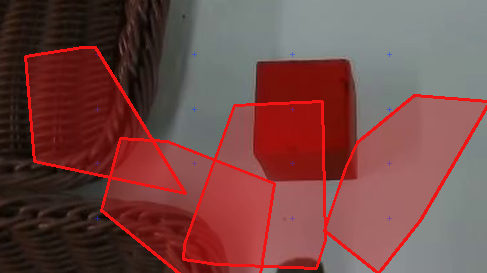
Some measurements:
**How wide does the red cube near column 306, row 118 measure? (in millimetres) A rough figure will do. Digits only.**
50

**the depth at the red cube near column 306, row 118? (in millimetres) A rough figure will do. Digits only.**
391

